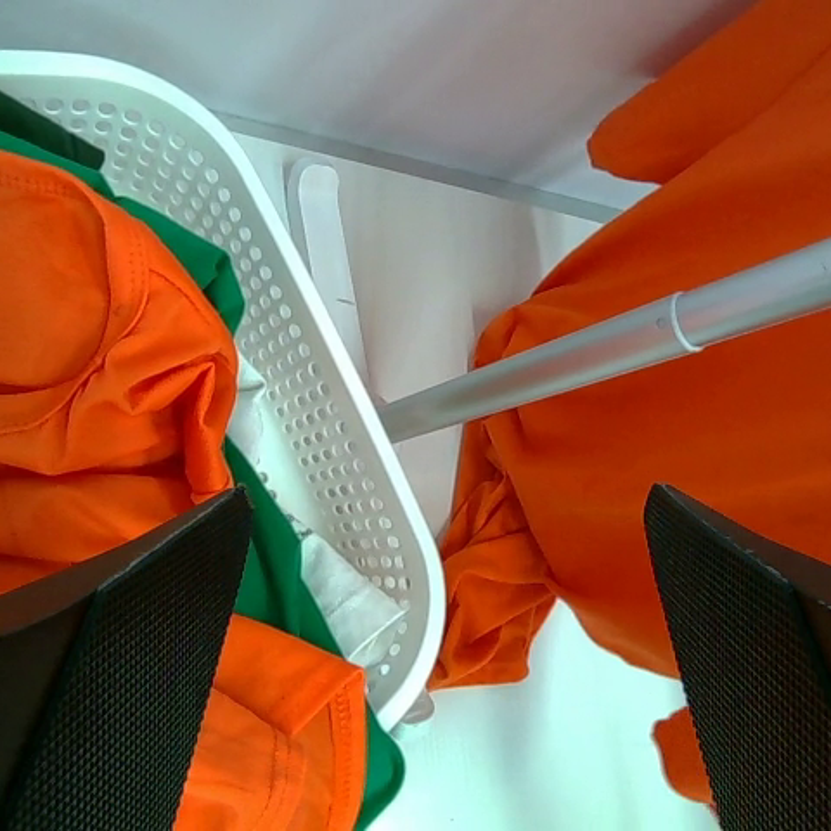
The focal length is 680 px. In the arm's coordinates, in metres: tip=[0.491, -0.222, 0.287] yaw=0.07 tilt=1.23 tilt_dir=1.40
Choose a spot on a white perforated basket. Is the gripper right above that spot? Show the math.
White perforated basket: pixel (175, 160)
Where the gripper would land: (174, 569)
Gap right in the image ≈ -0.034 m
Gap up in the image ≈ 0.208 m
Image right, in the arm's axes = (cos(yaw), sin(yaw)) = (cos(0.07), sin(0.07)) = (0.998, 0.070)
Image up, in the arm's axes = (-sin(yaw), cos(yaw)) = (-0.070, 0.998)
Move = gap right × image right + gap up × image up = -0.034 × (0.998, 0.070) + 0.208 × (-0.070, 0.998) = (-0.048, 0.205) m
New position = tip + move = (0.491, -0.222) + (-0.048, 0.205) = (0.443, -0.017) m
Length of the move = √((-0.048)² + 0.205²) = 0.211 m
Lined up (within 0.02 m)? 0.211 ≥ 0.02, so no
